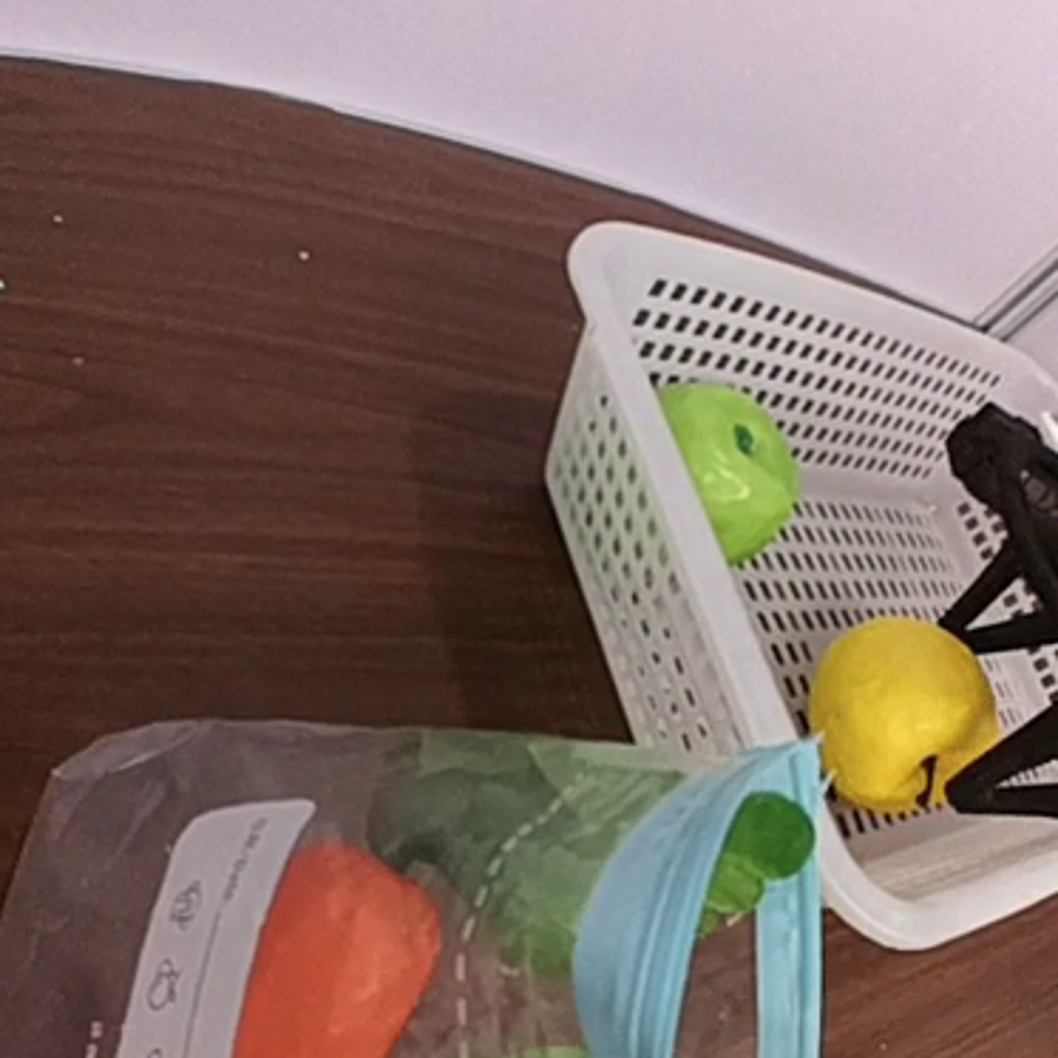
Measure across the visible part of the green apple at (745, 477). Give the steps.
Actual size ≈ 6.3 cm
Edges: (706, 383), (771, 537)
Size in pixels = √((771 − 706)² + (537 − 383)²) = 167 px
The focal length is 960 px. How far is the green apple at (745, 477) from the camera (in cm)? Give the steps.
Distance from the camera = focal length × actual size ÷ size in pixels = 960 × 6.3 ÷ 167 = 36.2 cm
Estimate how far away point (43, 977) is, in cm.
20.2
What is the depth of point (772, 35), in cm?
50.4
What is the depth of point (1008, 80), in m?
0.576
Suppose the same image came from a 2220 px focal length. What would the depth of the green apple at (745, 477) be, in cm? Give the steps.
Distance from the camera = focal length × actual size ÷ size in pixels = 2220 × 6.3 ÷ 167 = 83.7 cm
